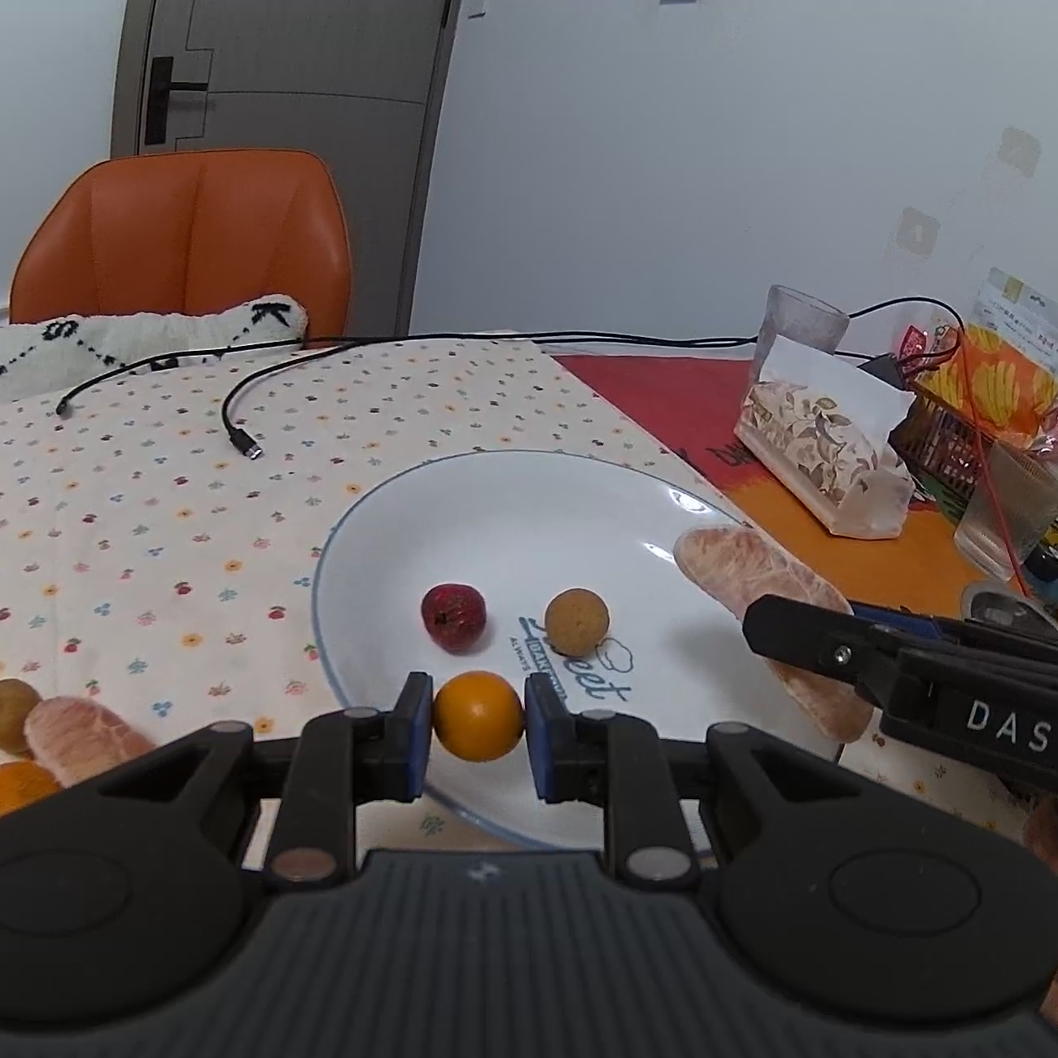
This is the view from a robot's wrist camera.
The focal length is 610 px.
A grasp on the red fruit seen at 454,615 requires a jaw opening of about 1 inch.
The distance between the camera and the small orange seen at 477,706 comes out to 5 inches.
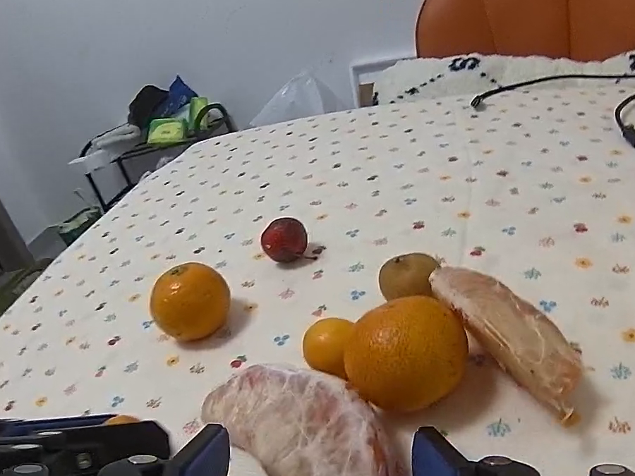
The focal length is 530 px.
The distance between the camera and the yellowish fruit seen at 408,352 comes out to 7 inches.
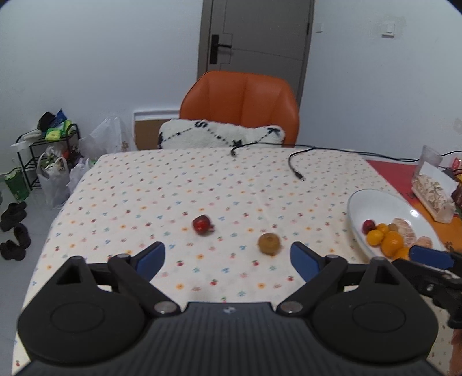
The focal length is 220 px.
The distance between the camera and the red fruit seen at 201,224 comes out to 11 inches.
